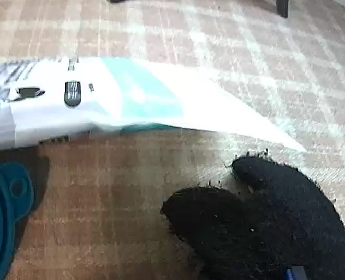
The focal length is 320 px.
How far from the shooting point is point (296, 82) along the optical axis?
0.789 ft

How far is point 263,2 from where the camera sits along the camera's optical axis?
0.31 metres

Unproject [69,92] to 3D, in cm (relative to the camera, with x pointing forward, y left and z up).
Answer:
(9.5, 3.2, 1.5)

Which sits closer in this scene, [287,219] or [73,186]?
[287,219]

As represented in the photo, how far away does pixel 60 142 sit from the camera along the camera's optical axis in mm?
162

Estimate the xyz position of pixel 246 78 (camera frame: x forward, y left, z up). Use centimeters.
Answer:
(22.7, -5.2, 4.6)

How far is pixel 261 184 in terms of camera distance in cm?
15.1

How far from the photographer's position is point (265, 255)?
11.0 cm

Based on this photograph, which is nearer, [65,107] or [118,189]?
[65,107]

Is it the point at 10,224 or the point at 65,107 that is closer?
the point at 65,107

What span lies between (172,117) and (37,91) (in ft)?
0.14

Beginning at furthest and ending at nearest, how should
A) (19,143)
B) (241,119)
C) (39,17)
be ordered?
(39,17) > (241,119) > (19,143)

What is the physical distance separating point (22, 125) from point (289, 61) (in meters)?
0.23

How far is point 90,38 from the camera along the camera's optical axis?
0.21 metres

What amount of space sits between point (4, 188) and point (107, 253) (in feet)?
0.18

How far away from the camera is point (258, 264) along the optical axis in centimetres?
10.7

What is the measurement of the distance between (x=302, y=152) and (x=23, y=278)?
0.18 metres

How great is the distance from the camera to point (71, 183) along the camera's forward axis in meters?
0.15

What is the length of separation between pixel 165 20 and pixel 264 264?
0.652ft

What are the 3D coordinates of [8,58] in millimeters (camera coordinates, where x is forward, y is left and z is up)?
(186, 109, 55)

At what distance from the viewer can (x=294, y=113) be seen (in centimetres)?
22.0

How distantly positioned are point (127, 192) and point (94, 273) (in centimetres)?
4.3

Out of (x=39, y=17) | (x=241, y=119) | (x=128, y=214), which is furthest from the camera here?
(x=39, y=17)
